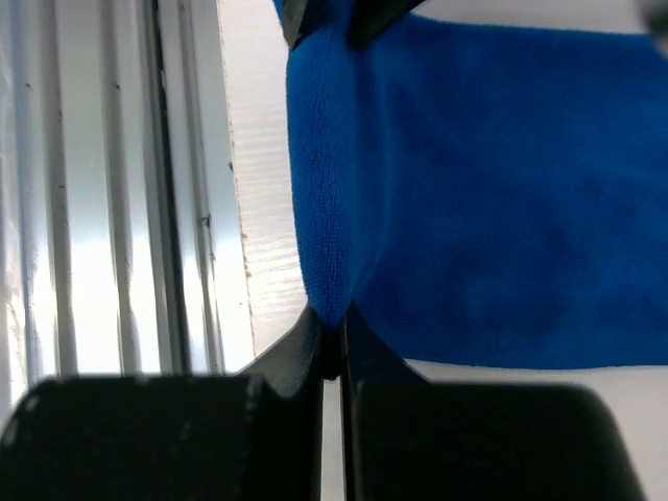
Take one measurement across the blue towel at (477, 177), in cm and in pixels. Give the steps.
Real span: about 15.6 cm
Endpoints: (477, 25), (477, 364)
Span in the image = 364 - 25 = 339 px
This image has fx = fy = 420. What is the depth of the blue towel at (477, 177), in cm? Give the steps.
Depth = focal length * real span / span in the image = 420 * 15.6 / 339 = 19.3 cm
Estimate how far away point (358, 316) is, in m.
0.121
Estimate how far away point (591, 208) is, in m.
0.189
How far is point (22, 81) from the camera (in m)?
0.200
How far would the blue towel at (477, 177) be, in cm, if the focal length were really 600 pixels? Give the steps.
Depth = focal length * real span / span in the image = 600 * 15.6 / 339 = 27.6 cm
